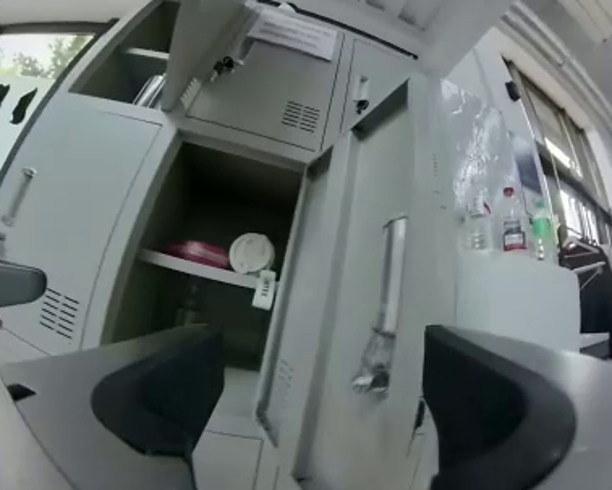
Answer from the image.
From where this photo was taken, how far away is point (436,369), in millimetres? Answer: About 78 millimetres from the camera.
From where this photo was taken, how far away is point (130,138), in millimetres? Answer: About 345 millimetres from the camera.
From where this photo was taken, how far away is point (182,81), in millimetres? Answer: About 329 millimetres from the camera.
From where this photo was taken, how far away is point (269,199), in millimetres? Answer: About 632 millimetres from the camera.
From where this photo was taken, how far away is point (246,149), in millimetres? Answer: About 398 millimetres from the camera.
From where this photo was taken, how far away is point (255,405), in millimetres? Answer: About 332 millimetres from the camera.
